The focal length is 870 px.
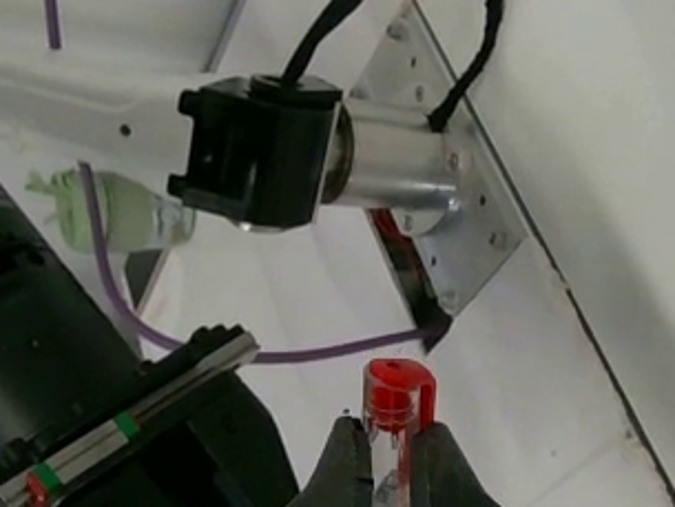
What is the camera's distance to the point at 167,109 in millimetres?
476

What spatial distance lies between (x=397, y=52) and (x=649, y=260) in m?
0.251

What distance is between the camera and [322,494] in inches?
4.14

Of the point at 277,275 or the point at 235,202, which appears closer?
the point at 235,202

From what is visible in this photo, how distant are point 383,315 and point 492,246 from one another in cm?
12.7

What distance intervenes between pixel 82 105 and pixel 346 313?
26.1 centimetres

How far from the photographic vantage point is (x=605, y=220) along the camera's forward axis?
0.447 m

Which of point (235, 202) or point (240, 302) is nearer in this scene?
point (235, 202)

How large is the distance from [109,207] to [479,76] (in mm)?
443

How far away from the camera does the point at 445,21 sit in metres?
0.564

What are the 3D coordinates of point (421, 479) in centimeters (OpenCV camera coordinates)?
(1.1, 2.9, 11.0)

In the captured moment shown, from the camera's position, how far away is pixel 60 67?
48.7 cm

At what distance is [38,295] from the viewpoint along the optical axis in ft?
0.854

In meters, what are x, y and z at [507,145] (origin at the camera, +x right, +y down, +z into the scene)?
(0.101, -0.064, 0.513)

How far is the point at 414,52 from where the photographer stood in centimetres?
58.1

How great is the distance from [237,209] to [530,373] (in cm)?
18.7

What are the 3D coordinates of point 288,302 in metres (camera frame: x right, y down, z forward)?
(-0.040, 0.042, 0.741)

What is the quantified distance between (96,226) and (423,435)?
2.397 feet

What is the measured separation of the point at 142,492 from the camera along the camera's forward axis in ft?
0.706

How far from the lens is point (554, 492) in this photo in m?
0.468

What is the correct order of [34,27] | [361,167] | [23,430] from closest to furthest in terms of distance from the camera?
1. [23,430]
2. [361,167]
3. [34,27]

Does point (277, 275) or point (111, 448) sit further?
point (277, 275)

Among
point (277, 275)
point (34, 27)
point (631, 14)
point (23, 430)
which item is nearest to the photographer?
point (23, 430)
